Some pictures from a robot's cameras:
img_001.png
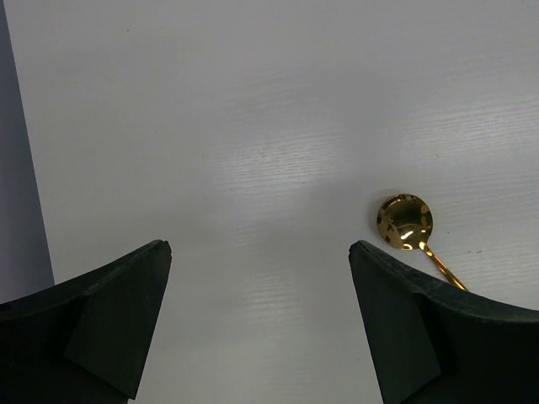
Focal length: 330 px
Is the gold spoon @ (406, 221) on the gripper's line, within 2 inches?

Nope

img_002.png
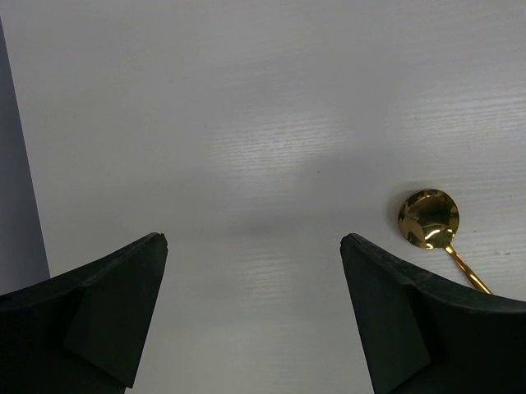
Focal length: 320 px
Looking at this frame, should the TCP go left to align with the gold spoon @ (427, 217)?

Nope

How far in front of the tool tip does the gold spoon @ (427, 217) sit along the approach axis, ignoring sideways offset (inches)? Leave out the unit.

1.5

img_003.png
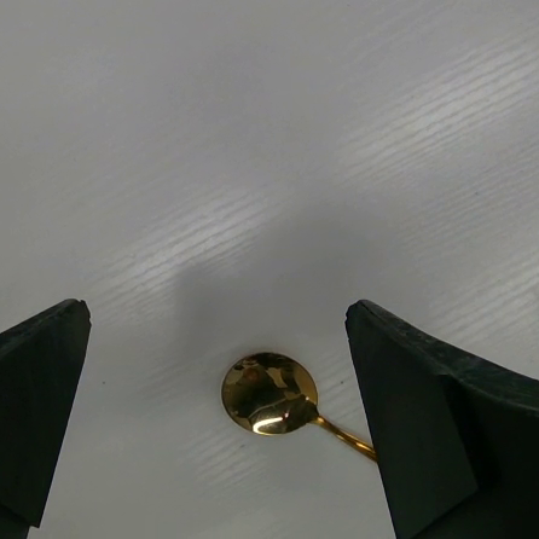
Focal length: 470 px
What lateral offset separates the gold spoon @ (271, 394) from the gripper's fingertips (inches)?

0.8 right

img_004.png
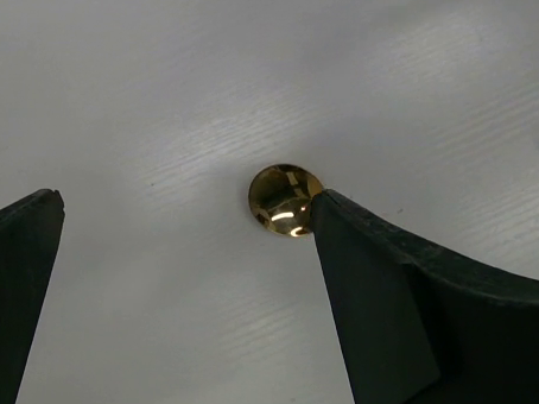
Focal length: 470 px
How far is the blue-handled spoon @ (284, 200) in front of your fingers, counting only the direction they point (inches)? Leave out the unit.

1.9

